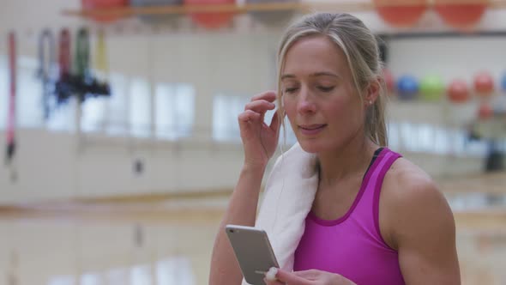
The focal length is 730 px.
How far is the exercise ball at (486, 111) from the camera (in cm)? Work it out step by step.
Endpoints: (485, 103), (485, 119)
Physical size ≈ 22.7 cm
Size in pixels = 119 − 103 = 16 px
Distance from the camera = focal length × physical size ÷ size in pixels = 730 × 22.7 ÷ 16 = 1035.7 cm
